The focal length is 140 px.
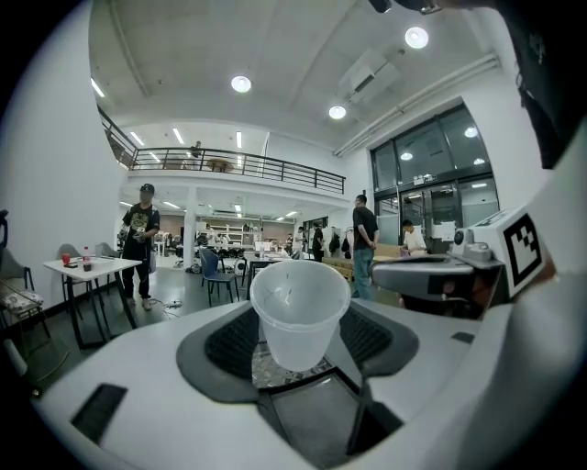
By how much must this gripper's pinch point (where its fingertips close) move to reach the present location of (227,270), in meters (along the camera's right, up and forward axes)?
(-1.824, -0.901, 3.338)

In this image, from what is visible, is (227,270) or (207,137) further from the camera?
(207,137)

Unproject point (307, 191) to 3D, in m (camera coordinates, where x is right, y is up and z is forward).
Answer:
(0.390, 1.401, 4.336)

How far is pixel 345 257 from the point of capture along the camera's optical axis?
4.889 m

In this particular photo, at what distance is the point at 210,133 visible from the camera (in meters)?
4.518

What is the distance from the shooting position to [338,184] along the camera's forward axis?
16.973ft

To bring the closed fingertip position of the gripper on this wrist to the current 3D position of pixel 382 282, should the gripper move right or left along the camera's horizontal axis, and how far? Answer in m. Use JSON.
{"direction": "right", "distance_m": 0.085}

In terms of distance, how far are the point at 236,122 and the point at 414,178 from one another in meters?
5.686

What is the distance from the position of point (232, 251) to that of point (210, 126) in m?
4.995

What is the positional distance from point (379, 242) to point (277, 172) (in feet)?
13.338

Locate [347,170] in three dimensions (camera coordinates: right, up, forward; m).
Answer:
(2.101, 2.637, 5.169)

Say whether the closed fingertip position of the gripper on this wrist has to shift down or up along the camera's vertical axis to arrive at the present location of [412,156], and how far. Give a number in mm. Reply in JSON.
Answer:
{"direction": "up", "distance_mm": 2367}

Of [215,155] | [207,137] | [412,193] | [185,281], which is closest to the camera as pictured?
[185,281]

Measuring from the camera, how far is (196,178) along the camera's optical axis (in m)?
3.188

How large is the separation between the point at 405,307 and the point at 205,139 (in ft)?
24.750

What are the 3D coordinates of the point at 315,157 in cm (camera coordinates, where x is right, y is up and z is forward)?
(78.6, 299.6, 492.4)

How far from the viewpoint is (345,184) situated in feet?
17.322

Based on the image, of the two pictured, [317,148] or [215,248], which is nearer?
[215,248]

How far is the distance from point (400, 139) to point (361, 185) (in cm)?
207.8

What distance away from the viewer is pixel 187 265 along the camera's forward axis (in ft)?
10.090

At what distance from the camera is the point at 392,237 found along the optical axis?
3696mm

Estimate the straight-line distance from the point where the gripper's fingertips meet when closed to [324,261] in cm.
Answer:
444.0

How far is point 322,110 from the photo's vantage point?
149.51 inches

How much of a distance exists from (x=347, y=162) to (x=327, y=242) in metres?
3.422

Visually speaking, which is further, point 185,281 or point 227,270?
point 227,270

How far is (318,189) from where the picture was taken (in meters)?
4.482

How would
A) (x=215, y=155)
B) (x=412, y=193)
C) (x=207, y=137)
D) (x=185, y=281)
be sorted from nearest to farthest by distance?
(x=185, y=281) < (x=412, y=193) < (x=215, y=155) < (x=207, y=137)
